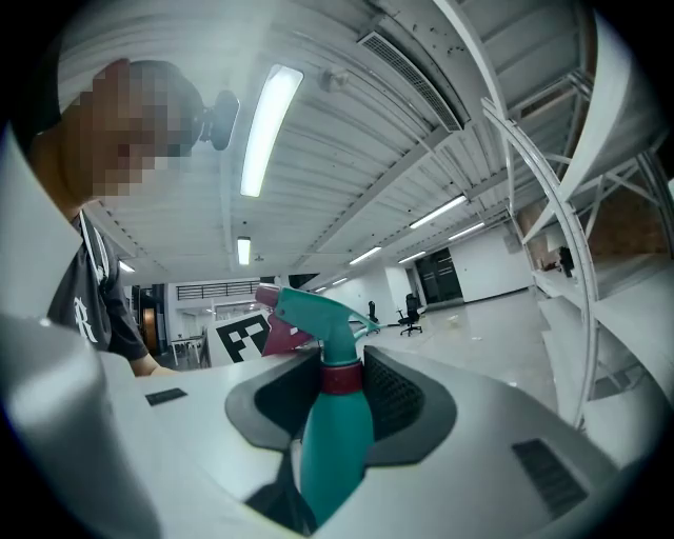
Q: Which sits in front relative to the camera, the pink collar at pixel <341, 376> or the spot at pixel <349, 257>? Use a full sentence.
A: Checking the pink collar at pixel <341, 376> against the spot at pixel <349, 257>, the one with less depth is the pink collar at pixel <341, 376>.
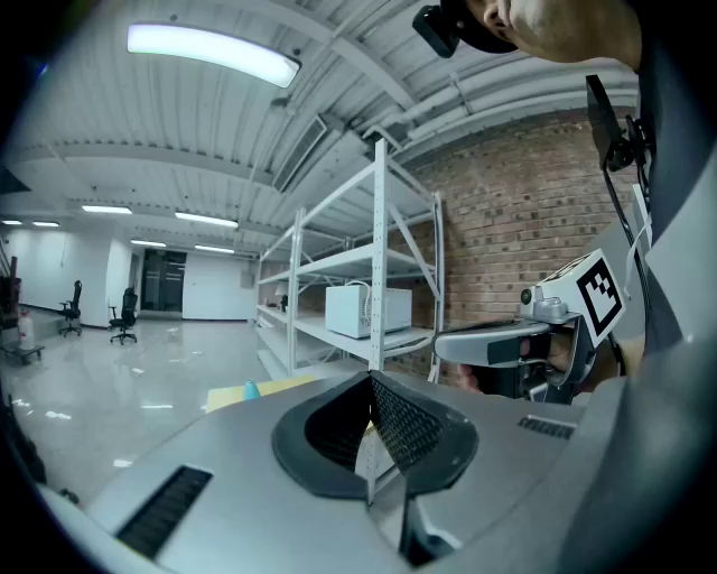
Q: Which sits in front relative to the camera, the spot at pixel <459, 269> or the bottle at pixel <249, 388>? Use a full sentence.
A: Checking the spot at pixel <459, 269> against the bottle at pixel <249, 388>, the one with less depth is the bottle at pixel <249, 388>.
